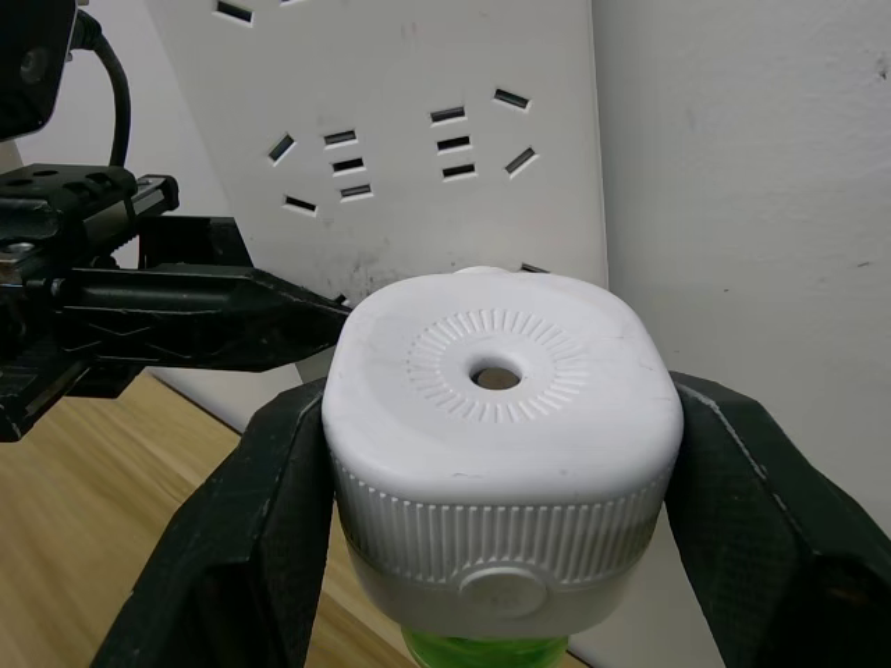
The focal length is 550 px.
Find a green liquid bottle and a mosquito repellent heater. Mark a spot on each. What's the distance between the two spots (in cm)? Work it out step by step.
Green liquid bottle: at (432, 650), depth ~ 9.3 cm
Mosquito repellent heater: at (503, 407), depth ~ 8.0 cm
Offset in the image plane ~ 4.5 cm
Depth offset = 9.3 - 8.0 = 1.3 cm
Straight-line distance = sqrt(offset in the image plane**2 + depth offset**2) = sqrt(4.5**2 + 1.3**2) = 4.7 cm
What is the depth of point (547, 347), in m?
0.092
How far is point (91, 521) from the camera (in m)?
0.398
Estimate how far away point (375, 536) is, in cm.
7.8
